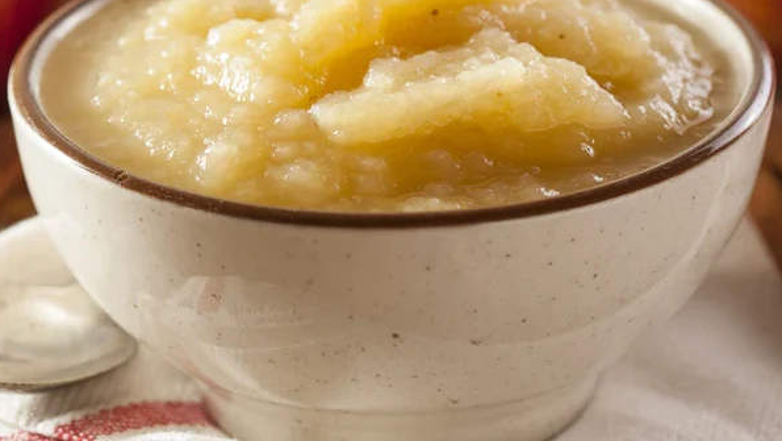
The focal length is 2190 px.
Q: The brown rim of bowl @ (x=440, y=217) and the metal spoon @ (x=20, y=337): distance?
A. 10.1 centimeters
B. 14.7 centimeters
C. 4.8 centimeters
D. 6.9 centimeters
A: A.
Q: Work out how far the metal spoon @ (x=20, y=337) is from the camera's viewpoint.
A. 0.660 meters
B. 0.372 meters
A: B.
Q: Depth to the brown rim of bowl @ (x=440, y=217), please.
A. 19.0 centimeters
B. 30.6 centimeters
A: B.
